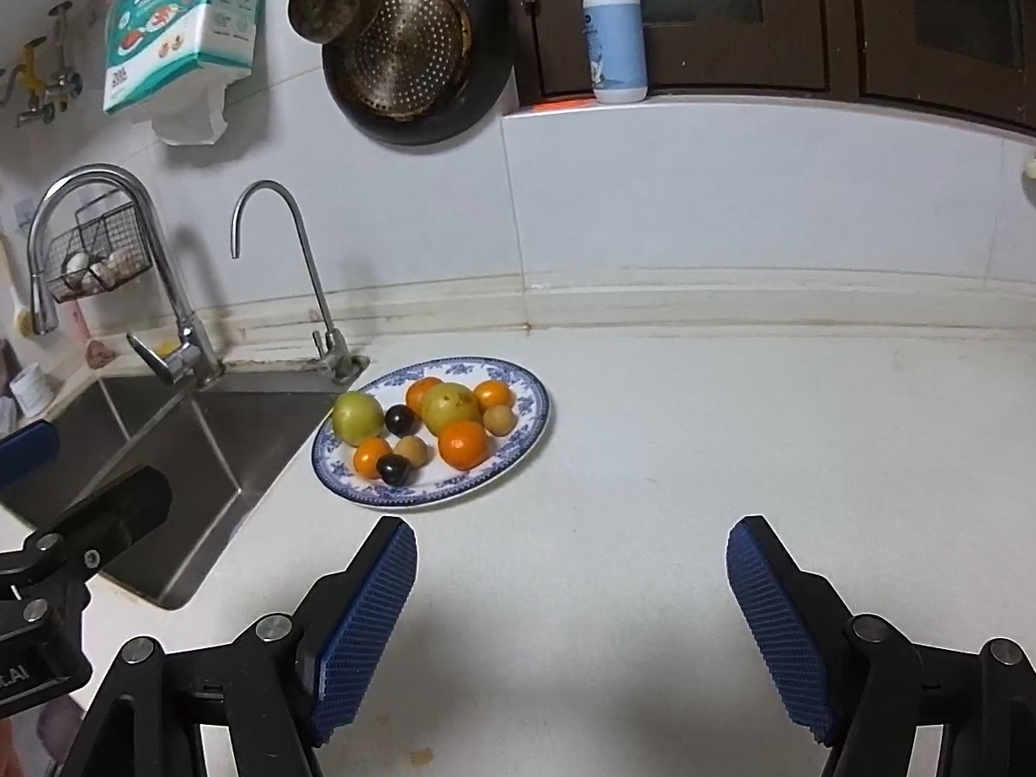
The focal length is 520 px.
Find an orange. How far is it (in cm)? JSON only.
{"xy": [463, 445], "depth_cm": 38.7}
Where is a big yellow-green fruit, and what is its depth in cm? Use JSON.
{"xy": [448, 403], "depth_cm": 41.1}
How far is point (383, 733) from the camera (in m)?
0.218
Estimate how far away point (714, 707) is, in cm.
22.1
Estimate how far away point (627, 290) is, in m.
0.572
